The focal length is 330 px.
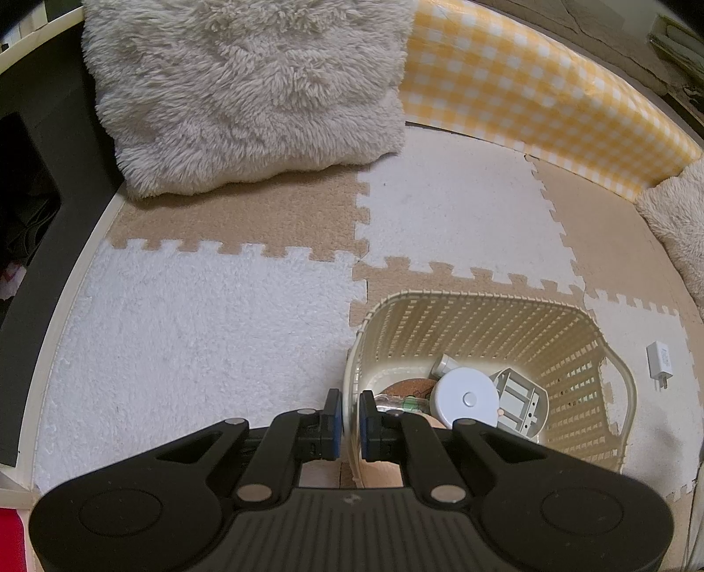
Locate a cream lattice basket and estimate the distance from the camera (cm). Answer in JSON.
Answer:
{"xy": [484, 326], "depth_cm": 22.2}

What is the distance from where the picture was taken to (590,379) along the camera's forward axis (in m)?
0.205

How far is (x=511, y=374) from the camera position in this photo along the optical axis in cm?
25.3

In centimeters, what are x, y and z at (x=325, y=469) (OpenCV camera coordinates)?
(-1.9, 11.2, 23.0)

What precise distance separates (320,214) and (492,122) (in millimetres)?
349

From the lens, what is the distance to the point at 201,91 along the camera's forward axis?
224 millimetres

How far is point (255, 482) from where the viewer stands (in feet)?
0.207

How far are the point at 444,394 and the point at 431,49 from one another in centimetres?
43.4

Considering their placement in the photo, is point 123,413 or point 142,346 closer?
point 123,413

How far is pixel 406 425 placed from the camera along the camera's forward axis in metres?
0.096

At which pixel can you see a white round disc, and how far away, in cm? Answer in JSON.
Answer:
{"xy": [467, 398], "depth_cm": 22.0}

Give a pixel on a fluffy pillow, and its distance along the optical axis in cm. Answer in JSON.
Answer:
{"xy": [247, 93], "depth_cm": 23.8}

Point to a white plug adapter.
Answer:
[660,363]

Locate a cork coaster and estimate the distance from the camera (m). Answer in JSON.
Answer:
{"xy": [409, 390], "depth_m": 0.255}

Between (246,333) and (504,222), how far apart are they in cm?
33.2

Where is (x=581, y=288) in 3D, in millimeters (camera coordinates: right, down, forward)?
(294, -41, 343)

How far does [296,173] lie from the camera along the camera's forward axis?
367 mm

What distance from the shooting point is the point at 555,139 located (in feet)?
1.392

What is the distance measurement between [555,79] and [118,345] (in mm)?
643

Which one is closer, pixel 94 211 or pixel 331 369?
pixel 331 369

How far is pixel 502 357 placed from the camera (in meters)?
0.256

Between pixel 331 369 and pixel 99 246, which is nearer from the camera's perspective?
pixel 331 369

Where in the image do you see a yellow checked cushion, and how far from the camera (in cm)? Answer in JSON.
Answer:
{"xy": [528, 84], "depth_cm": 33.5}
